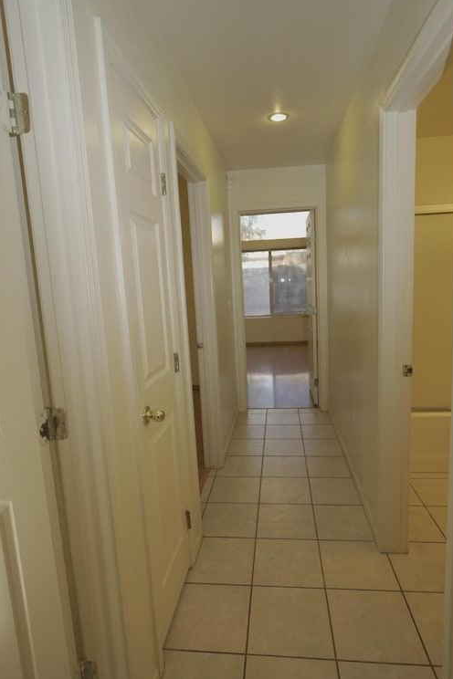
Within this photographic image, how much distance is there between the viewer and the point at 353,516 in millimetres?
2285

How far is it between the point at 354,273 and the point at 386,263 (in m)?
0.70

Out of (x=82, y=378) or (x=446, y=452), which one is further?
(x=446, y=452)

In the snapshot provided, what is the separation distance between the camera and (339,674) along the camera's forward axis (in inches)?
54.4

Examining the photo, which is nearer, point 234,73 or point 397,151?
point 397,151

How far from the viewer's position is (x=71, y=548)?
3.63ft

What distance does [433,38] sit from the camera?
119cm

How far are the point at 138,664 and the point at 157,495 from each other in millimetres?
506

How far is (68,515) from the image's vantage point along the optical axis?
1084 millimetres

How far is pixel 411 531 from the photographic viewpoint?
213 centimetres

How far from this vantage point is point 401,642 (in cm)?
149

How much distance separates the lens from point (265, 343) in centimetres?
831

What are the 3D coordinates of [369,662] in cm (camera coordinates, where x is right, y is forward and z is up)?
(52, 142, -117)

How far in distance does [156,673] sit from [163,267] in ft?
4.92

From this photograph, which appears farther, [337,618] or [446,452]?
[446,452]

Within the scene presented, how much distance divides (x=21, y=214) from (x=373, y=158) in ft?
5.36

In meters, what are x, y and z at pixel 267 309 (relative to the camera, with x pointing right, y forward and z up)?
(0.87, 8.36, 0.63)

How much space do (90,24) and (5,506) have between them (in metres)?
1.31

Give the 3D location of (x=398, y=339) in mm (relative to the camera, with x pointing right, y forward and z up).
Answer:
(788, 1795, -3)

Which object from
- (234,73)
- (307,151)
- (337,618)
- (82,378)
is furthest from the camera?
(307,151)

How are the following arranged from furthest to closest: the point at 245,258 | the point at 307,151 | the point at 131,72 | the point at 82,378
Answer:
the point at 245,258 → the point at 307,151 → the point at 131,72 → the point at 82,378

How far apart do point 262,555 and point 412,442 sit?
145cm

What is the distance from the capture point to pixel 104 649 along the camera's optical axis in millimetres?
1133
